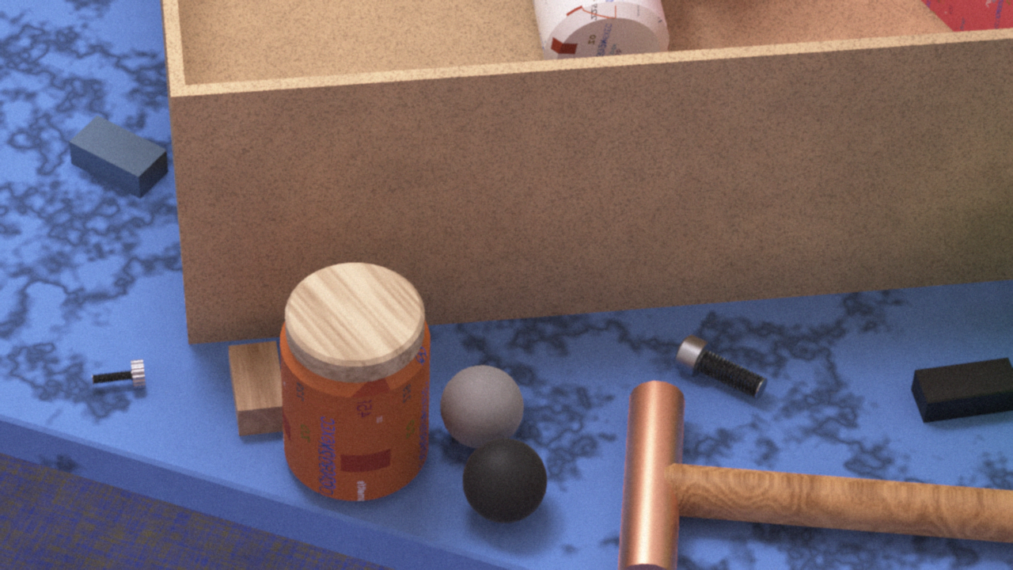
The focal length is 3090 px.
Give me the range from the camera to the surface at <539, 241>. Use m.
Answer: 1.50 metres
Give me the range from the camera to the block at <256, 387>. Use m.
Answer: 1.48 metres
Give me the range from the camera to the ball at <481, 405>. Use m.
Answer: 1.46 metres
Give me the range from the camera to the jar at <355, 381>. Use m.
Answer: 1.39 metres
Give me the range from the camera to the surface at <90, 24>. Use m.
Answer: 1.68 metres
Give me the range from the camera to the surface at <881, 191>. Use m.
Answer: 1.51 metres
